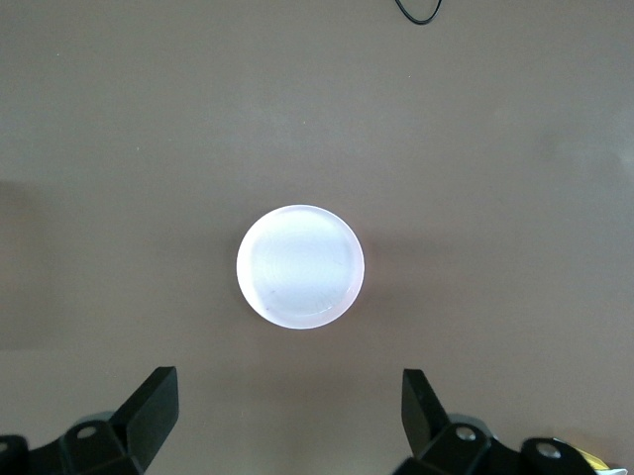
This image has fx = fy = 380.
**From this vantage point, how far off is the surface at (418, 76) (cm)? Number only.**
53.4

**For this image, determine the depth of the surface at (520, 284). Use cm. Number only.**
57.9

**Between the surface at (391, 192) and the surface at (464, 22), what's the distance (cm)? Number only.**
25.2

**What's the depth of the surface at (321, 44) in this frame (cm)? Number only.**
52.6

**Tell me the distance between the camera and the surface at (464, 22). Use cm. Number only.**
52.4

